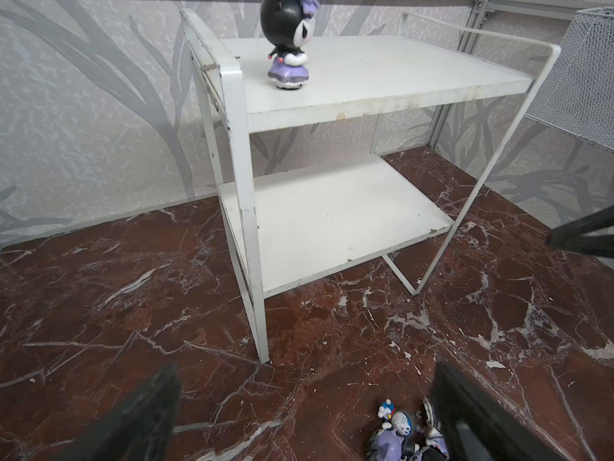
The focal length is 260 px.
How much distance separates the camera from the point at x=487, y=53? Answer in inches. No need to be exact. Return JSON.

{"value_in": 28}

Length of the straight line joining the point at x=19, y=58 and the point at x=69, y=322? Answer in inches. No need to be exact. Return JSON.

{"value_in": 15}

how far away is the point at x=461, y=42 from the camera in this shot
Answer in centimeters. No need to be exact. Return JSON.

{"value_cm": 74}

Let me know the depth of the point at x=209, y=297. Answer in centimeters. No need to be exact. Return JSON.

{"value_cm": 45}

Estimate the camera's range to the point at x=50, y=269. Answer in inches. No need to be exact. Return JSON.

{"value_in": 18}

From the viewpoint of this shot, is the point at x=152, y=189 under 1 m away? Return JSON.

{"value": true}

